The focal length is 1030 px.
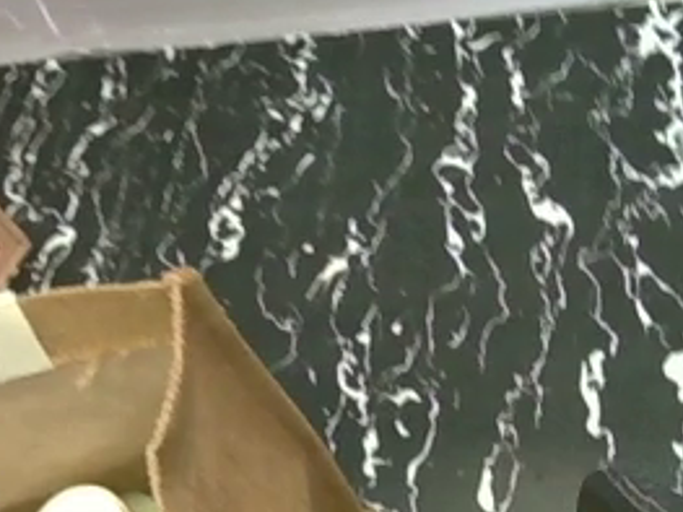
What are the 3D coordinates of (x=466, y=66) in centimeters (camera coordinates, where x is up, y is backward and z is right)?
(13.1, -73.3, 8.7)

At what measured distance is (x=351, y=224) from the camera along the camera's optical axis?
26.81 inches

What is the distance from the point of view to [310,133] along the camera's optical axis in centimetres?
73.5

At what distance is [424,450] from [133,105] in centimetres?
37.7

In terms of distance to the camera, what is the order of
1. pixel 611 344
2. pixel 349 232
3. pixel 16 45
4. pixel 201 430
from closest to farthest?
1. pixel 201 430
2. pixel 611 344
3. pixel 349 232
4. pixel 16 45

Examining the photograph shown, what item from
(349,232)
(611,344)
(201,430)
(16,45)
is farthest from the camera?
(16,45)

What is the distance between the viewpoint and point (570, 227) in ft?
2.090

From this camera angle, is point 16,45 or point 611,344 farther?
point 16,45

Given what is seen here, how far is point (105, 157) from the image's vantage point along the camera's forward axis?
0.776 meters

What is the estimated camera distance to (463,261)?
64.3 centimetres

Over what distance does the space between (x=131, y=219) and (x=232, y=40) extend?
17.1 cm

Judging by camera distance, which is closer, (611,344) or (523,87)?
(611,344)

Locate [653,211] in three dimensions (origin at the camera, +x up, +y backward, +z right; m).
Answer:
(0.026, -0.628, 0.190)

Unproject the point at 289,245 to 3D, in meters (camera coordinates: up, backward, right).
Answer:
(0.006, -0.685, -0.034)

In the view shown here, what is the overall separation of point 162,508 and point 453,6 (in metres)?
0.526

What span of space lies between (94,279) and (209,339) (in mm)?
368

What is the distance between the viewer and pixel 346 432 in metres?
0.597

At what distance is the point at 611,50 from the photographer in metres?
0.707

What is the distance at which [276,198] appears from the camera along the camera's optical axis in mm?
710

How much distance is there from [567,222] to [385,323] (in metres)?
0.129

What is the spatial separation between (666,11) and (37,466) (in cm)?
51.7

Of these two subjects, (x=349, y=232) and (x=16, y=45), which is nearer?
(x=349, y=232)

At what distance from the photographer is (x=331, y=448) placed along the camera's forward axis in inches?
23.37
